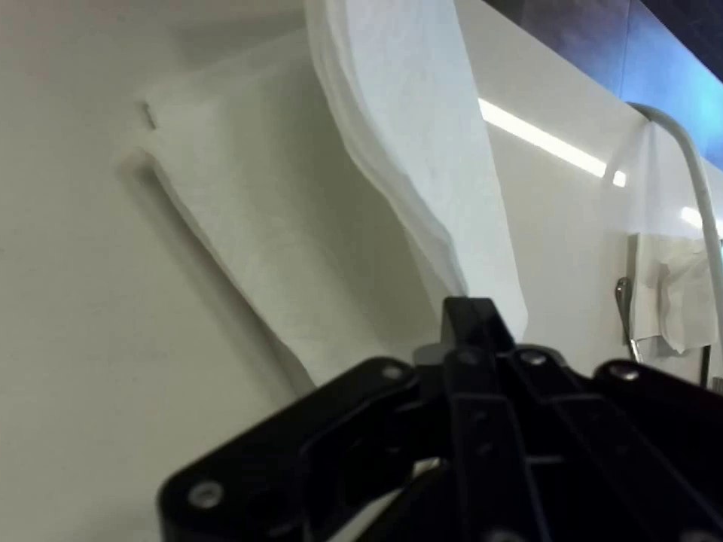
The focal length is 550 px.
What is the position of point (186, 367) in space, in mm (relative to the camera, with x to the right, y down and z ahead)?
(-60, 33, 190)

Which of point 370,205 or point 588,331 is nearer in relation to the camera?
point 370,205

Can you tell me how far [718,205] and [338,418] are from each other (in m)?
0.51

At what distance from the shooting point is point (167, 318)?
185 millimetres

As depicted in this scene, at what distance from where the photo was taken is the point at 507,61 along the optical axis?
30.1 centimetres

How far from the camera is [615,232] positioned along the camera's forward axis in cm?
38.8

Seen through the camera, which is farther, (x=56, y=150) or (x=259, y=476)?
(x=56, y=150)

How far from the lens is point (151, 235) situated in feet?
0.59

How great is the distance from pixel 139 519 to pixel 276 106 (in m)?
0.16

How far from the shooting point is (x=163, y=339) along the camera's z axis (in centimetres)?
18.5

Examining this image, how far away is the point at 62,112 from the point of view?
165 mm

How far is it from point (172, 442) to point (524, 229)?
221 mm

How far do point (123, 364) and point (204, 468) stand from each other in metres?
0.10

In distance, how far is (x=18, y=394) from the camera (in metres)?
0.16

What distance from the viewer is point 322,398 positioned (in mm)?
111

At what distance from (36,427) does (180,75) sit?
12.0 centimetres

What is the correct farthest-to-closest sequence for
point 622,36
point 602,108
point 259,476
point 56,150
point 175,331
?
point 622,36 → point 602,108 → point 175,331 → point 56,150 → point 259,476

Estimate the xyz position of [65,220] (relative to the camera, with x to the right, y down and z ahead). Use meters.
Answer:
(-0.088, -0.015, 0.166)

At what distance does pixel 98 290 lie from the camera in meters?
0.17

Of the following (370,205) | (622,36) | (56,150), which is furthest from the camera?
(622,36)

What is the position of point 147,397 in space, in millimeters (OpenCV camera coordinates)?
(-71, 42, 183)

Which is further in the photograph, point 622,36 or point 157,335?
point 622,36

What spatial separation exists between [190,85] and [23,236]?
0.07m
